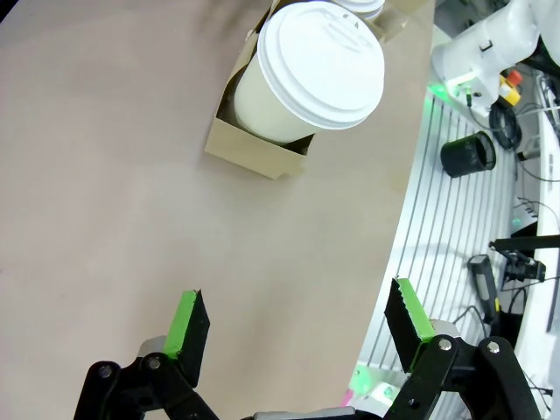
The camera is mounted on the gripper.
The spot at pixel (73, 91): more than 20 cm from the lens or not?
yes

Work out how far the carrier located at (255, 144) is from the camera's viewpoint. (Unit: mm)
264 mm

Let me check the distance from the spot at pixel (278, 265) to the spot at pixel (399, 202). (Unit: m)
0.185 m

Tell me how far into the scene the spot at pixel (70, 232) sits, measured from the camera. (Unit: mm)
272 mm

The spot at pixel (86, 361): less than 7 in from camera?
no

